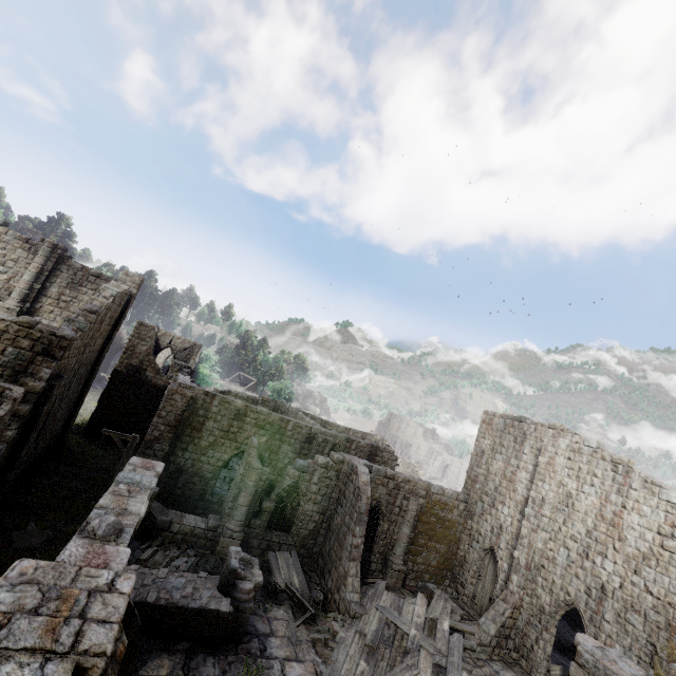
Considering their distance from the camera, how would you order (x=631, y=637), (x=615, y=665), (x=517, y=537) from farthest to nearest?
(x=517, y=537)
(x=631, y=637)
(x=615, y=665)

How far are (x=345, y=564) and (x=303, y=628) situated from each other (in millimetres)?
3047

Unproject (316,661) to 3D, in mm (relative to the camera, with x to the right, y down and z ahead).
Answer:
(-782, 11696, 12211)

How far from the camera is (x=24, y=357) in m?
14.9

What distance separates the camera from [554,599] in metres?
16.6

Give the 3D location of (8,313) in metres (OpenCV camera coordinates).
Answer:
(-20.59, -1.55, 21.16)

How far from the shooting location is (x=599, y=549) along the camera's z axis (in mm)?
15781

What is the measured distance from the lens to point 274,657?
38.4 ft

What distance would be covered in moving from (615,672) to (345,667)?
9305 mm

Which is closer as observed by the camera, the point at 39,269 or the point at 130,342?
the point at 39,269

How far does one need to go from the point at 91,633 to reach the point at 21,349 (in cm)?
1643

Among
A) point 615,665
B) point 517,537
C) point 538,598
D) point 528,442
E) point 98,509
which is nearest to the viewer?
point 98,509

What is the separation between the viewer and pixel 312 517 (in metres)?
18.7

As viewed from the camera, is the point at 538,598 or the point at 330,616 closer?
the point at 330,616

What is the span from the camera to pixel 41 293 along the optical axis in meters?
22.5

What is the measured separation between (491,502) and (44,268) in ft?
108

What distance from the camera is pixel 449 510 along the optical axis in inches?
865

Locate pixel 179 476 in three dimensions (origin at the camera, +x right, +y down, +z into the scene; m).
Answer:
(-9.25, 8.08, 19.67)

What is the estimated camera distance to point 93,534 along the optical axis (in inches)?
192

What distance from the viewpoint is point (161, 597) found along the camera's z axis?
11.0m

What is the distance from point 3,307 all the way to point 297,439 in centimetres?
2013

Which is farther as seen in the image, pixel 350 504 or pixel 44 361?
pixel 350 504

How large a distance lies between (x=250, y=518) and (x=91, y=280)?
63.7 feet
